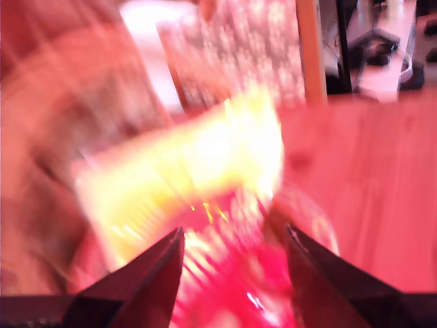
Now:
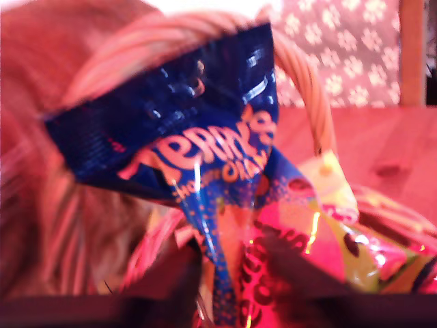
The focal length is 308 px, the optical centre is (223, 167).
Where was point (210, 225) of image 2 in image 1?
moved
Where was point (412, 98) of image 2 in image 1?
[314, 89]
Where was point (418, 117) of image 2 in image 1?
[320, 105]
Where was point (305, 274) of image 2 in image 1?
on the gripper
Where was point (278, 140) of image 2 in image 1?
hidden
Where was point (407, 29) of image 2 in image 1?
[304, 29]
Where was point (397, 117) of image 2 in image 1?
[303, 106]
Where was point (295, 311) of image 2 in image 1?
on the gripper
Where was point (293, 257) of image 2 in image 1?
on the gripper
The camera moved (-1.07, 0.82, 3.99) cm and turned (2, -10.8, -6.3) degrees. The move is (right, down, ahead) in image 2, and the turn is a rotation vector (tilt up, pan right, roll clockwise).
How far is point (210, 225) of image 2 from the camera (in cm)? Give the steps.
Match in image 1: it moved, so can't triangulate
Estimated depth: about 9.6 cm
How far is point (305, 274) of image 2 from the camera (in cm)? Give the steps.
Match in image 1: it moves with the camera, so can't triangulate
Estimated depth: about 8.8 cm
